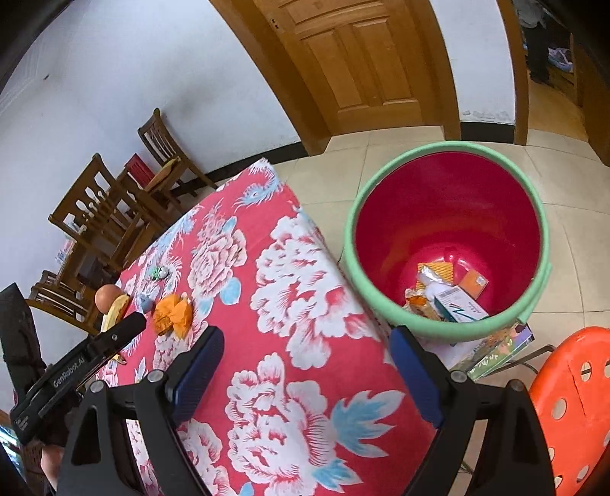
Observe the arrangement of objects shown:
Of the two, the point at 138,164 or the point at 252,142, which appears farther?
the point at 138,164

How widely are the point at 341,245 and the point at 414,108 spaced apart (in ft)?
3.342

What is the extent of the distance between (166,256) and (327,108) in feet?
4.641

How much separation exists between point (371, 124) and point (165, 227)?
1.506m

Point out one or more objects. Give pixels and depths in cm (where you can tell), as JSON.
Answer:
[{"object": "tiled floor", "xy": [572, 237]}, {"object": "printed box", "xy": [499, 347], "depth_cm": 29.8}, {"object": "trash bin", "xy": [450, 153], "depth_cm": 24.0}, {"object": "orange perforated plastic stool", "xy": [568, 397]}]

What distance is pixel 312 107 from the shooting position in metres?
1.259

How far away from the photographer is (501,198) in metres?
0.221

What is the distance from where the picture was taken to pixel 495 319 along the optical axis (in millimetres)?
146

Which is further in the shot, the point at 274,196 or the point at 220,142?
the point at 220,142

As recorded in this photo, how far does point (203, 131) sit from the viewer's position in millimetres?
1451

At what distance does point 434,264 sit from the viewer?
416 millimetres

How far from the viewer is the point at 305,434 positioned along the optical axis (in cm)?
14.4

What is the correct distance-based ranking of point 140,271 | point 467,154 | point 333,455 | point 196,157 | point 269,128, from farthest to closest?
1. point 196,157
2. point 269,128
3. point 140,271
4. point 467,154
5. point 333,455

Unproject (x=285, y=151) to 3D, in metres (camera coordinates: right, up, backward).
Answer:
(-0.141, 0.787, -1.482)

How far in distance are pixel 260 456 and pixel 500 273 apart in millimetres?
423

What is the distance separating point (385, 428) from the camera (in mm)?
125

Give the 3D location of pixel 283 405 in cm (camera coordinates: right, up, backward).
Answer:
(-1.8, -11.3, -16.5)

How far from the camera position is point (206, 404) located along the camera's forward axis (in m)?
0.191
